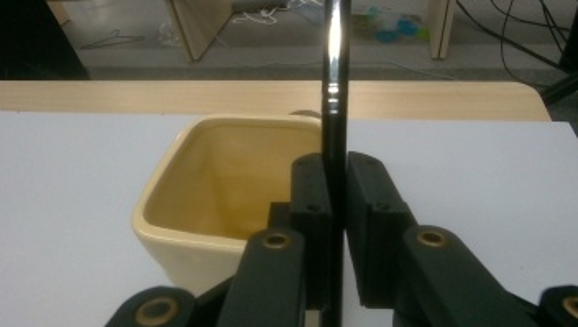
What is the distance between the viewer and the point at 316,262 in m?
0.075

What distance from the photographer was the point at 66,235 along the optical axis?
29.4cm

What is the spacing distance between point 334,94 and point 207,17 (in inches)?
72.39

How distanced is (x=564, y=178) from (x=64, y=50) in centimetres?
144.5

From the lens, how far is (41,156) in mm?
368

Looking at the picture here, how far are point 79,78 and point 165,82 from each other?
1.070 metres

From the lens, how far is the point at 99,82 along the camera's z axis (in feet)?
1.619

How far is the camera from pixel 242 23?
1.934 meters

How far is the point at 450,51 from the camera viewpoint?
1.556m

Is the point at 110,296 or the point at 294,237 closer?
the point at 294,237

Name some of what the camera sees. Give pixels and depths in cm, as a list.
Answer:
- thin black stick (332, 59): 8.2 cm

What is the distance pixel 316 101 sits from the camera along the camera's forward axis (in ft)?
1.300

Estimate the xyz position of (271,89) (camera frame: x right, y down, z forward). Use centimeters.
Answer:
(-2.0, -8.8, 42.6)

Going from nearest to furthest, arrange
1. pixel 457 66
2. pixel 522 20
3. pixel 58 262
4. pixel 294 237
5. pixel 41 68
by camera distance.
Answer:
1. pixel 294 237
2. pixel 58 262
3. pixel 41 68
4. pixel 457 66
5. pixel 522 20

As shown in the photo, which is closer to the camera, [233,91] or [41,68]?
[233,91]

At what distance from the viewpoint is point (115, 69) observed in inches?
68.96

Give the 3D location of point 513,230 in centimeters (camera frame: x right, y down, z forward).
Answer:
(15.6, 4.7, 24.3)

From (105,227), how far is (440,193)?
26.8 centimetres
